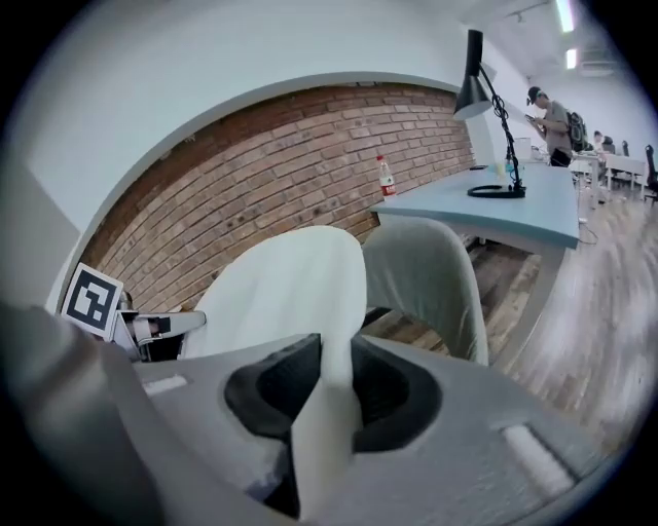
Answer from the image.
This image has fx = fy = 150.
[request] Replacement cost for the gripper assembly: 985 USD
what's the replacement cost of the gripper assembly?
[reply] 985 USD
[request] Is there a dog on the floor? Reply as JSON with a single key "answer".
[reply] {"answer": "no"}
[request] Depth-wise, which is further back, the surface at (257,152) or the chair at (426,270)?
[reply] surface at (257,152)
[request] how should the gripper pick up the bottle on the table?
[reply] Grip it gently around the middle of the body and keep it upright so it doesn't tip or get crushed.
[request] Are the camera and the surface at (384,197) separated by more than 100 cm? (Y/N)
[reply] N
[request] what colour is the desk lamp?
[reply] The desk lamp is black.
